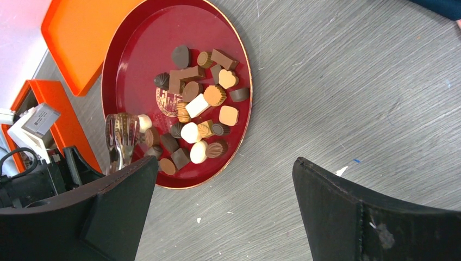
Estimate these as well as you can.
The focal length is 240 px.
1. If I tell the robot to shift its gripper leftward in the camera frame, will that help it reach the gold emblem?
yes
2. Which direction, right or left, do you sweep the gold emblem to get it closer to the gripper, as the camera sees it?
right
